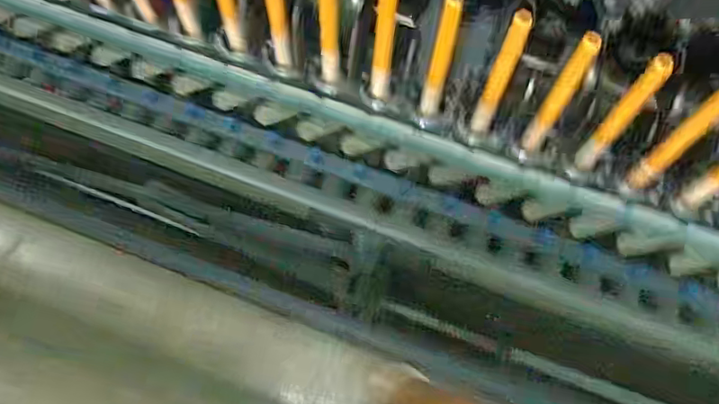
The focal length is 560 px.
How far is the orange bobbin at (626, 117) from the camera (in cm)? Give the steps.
Opposite edges: (671, 55), (577, 170)
Real size ≈ 16.3 cm
Size in the image = √((671 - 577)² + (170 - 55)²) = 149 px
Distance = focal length × real size / size in the image = 560 × 16.3 / 149 = 61.3 cm
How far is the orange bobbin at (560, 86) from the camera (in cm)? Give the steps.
Opposite edges: (598, 34), (525, 152)
Real size ≈ 15.5 cm
Size in the image = √((598 - 525)² + (152 - 34)²) = 139 px
Distance = focal length × real size / size in the image = 560 × 15.5 / 139 = 62.4 cm
